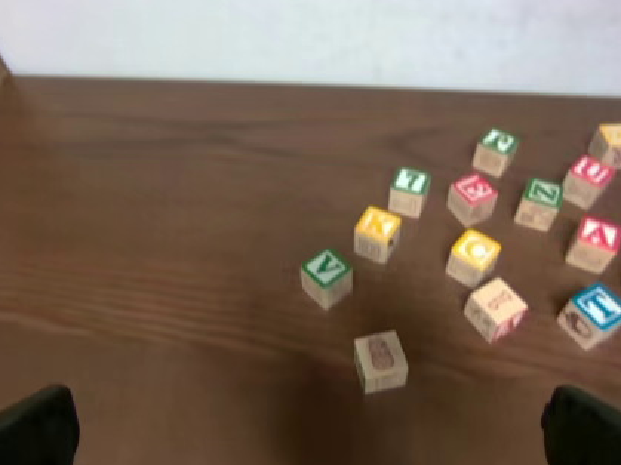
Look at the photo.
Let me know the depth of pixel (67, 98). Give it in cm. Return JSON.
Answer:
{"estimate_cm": 60.4}
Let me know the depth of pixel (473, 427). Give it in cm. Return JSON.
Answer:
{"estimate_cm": 32.3}
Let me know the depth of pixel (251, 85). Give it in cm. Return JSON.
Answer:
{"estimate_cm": 59.5}
